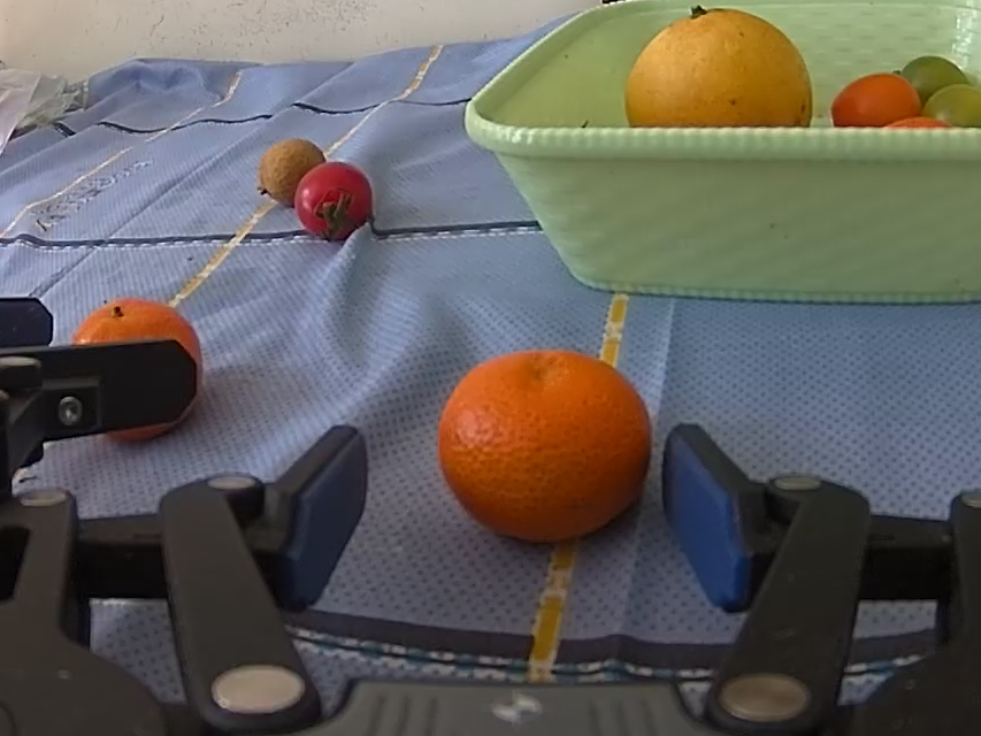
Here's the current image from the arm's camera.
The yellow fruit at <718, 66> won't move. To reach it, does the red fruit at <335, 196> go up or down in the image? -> Up
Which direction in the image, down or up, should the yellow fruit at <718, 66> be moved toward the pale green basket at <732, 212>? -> Down
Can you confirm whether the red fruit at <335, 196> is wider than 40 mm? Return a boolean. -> False
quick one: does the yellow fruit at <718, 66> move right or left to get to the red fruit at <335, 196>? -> Left
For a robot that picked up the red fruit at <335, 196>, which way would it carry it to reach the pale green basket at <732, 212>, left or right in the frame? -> Right
